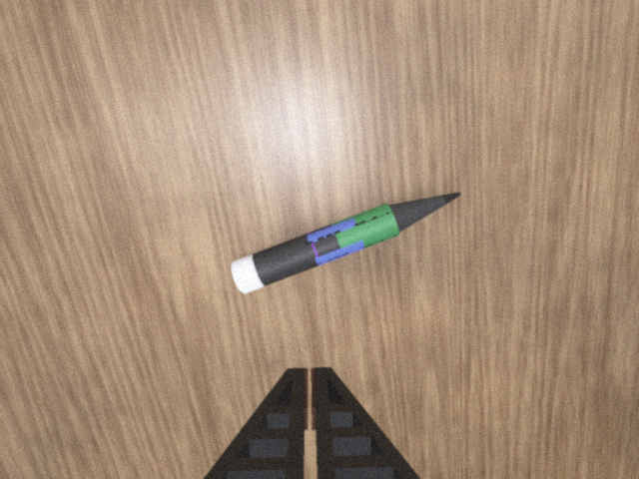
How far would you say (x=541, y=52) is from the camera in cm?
19.7

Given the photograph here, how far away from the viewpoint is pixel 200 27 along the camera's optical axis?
18.3cm

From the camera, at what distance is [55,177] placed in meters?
0.198

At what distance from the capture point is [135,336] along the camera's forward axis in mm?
226

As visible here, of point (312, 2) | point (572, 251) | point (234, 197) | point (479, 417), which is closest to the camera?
point (312, 2)

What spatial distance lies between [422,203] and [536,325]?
0.350 feet

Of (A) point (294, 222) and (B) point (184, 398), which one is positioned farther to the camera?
(B) point (184, 398)

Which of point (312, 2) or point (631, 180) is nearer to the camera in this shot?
point (312, 2)

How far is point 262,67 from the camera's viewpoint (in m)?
0.190

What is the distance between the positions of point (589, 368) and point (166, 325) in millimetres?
245

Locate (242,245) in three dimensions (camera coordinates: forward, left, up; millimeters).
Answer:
(215, 39, -3)

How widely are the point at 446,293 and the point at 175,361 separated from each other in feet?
0.498

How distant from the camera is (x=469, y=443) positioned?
0.868 feet

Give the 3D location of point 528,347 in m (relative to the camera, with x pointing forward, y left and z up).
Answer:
(0.246, -0.120, -0.062)

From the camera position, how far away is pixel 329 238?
0.658ft

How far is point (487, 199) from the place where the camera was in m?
0.217

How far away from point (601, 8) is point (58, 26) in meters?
0.238
